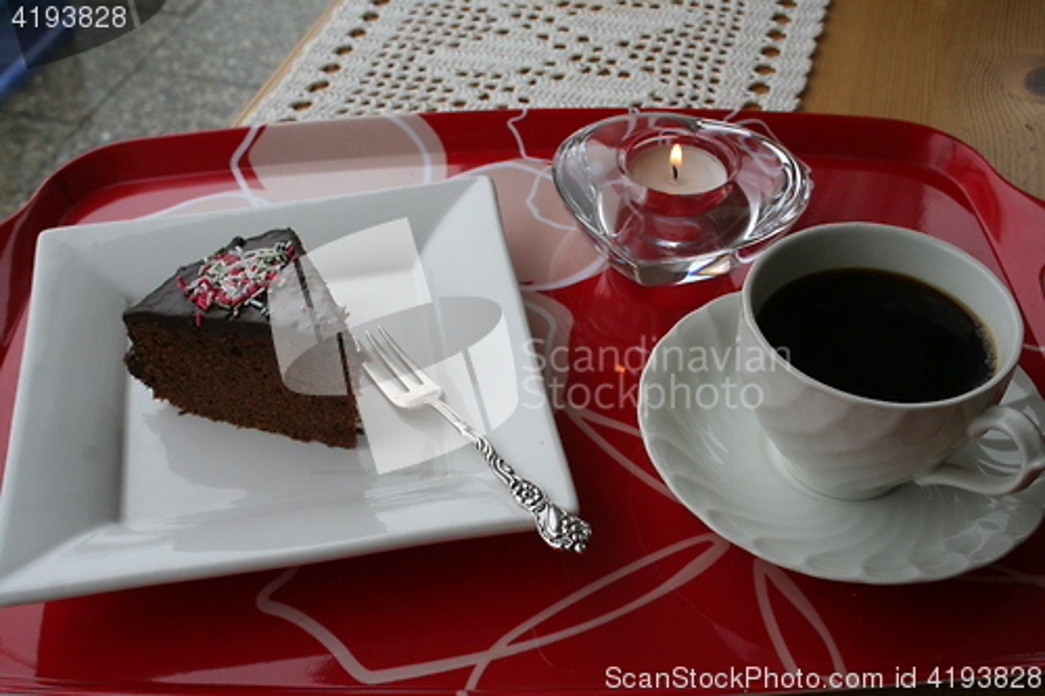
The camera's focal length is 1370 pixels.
At its longest, the tealight candle measures roughly 1.5 inches.
The true width of the slice of chocolate cake is 2.8 inches.
As far as I can tell, the black coffee is 16.4 inches from the camera.
Measured end to end, the glass candle holder is approximately 3.8 inches.
The object referred to as the black coffee is roughly 2.8 inches long.
